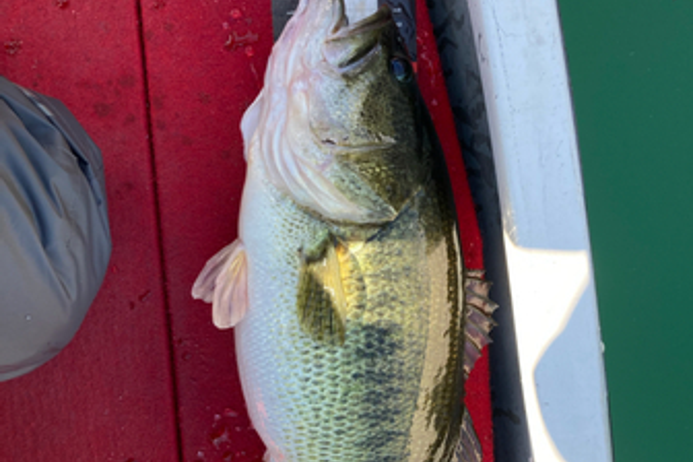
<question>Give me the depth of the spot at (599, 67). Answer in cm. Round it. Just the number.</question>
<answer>72</answer>
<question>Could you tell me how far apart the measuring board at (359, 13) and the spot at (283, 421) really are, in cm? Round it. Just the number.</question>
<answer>30</answer>
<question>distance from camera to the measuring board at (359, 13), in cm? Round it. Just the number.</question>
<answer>57</answer>
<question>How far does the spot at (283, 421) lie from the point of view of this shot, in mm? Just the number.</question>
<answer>506</answer>
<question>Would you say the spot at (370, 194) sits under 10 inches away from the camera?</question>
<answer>no</answer>
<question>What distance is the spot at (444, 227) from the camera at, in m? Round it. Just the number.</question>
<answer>0.50</answer>
